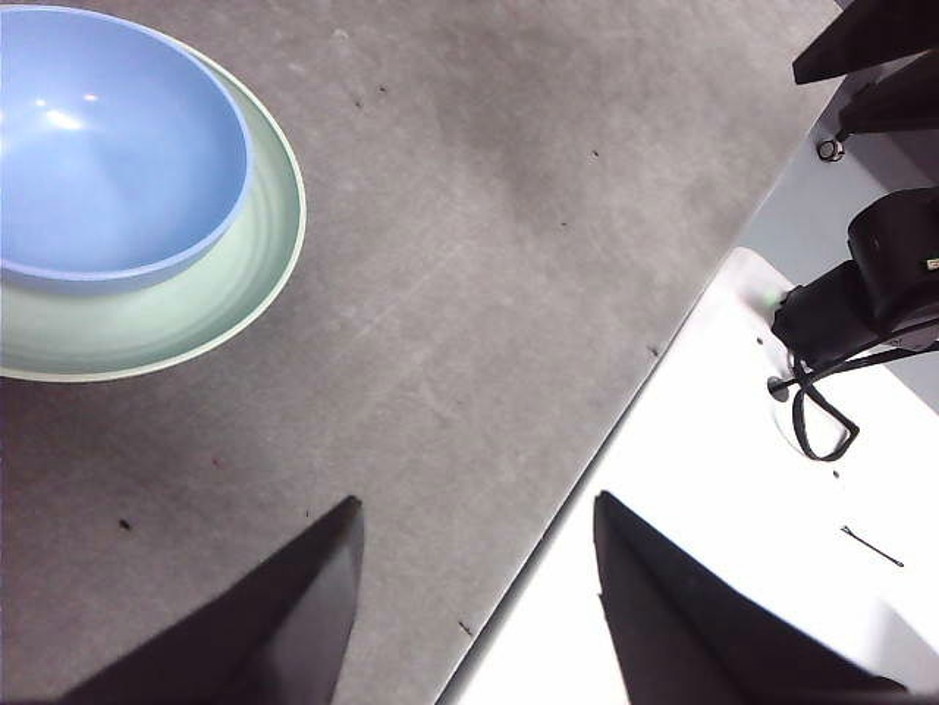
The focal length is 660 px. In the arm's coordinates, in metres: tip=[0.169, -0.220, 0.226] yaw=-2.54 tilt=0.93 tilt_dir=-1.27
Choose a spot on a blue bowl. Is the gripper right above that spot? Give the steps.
Blue bowl: at (125, 143)
Where the gripper would land: (311, 642)
Error right in the picture ≈ -0.121 m
Error up in the picture ≈ 0.216 m
Picture right, in the arm's axes = (cos(yaw), sin(yaw)) = (cos(-2.54), sin(-2.54)) = (-0.824, -0.566)
Picture up, in the arm's axes = (-sin(yaw), cos(yaw)) = (0.566, -0.824)
Move = error right × picture right + error up × picture up = -0.121 × (-0.824, -0.566) + 0.216 × (0.566, -0.824) = (0.222, -0.109) m
New position = tip + move = (0.169, -0.220) + (0.222, -0.109) = (0.391, -0.329) m
Length of the move = √(0.222² + (-0.109)²) = 0.247 m
Lined up (within 0.02 m)? 0.247 ≥ 0.02, so no
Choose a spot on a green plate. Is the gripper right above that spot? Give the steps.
Green plate: at (56, 338)
Where the gripper would land: (311, 642)
Error right in the picture ≈ -0.123 m
Error up in the picture ≈ 0.107 m
Picture right, in the arm's axes = (cos(yaw), sin(yaw)) = (cos(-2.54), sin(-2.54)) = (-0.824, -0.566)
Picture up, in the arm's axes = (-sin(yaw), cos(yaw)) = (0.566, -0.824)
Move = error right × picture right + error up × picture up = -0.123 × (-0.824, -0.566) + 0.107 × (0.566, -0.824) = (0.162, -0.019) m
New position = tip + move = (0.169, -0.220) + (0.162, -0.019) = (0.331, -0.239) m
Length of the move = √(0.162² + (-0.019)²) = 0.163 m
Lined up (within 0.02 m)? 0.163 ≥ 0.02, so no
